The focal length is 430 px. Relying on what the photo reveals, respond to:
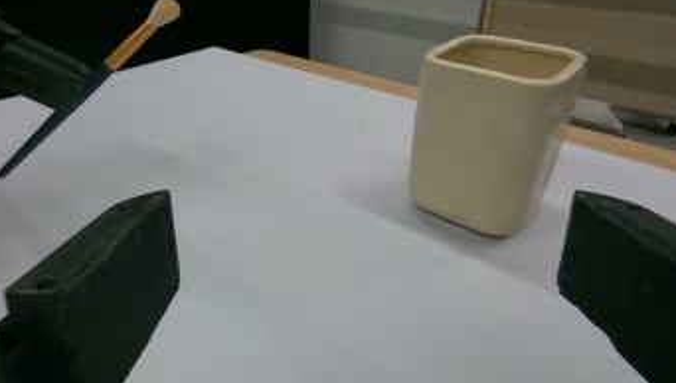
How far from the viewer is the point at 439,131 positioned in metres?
0.261

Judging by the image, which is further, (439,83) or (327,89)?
(327,89)

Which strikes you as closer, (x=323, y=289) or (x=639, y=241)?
(x=639, y=241)

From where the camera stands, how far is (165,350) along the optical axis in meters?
0.206

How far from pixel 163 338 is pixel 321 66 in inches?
20.58

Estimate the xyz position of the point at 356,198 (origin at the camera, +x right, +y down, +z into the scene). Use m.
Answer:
(0.014, 0.005, 0.319)

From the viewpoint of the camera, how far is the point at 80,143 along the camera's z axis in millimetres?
389

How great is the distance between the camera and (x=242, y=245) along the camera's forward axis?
0.890 feet

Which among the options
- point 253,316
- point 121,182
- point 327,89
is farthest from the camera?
point 327,89

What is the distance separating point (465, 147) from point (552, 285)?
9.2 cm

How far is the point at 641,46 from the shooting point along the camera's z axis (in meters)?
1.164

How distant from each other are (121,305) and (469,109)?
0.214 metres

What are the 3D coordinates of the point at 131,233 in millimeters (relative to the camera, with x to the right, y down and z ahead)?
(-36, 7, 73)

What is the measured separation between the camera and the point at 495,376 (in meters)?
0.198

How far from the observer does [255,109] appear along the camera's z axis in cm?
46.0

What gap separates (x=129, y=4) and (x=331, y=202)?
1301 millimetres

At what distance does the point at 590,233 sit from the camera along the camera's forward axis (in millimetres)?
89

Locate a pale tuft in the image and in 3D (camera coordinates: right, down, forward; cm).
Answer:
(165,10), at (-9.5, -10.0, 23.1)

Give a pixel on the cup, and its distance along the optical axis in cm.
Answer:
[495, 131], 23.8 cm
